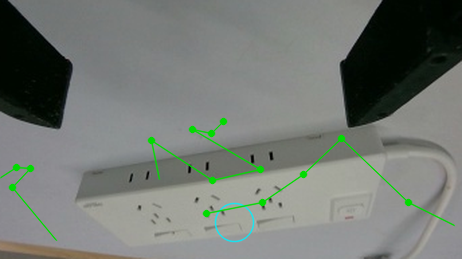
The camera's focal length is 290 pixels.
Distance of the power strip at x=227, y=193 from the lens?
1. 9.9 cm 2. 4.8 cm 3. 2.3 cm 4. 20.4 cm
4
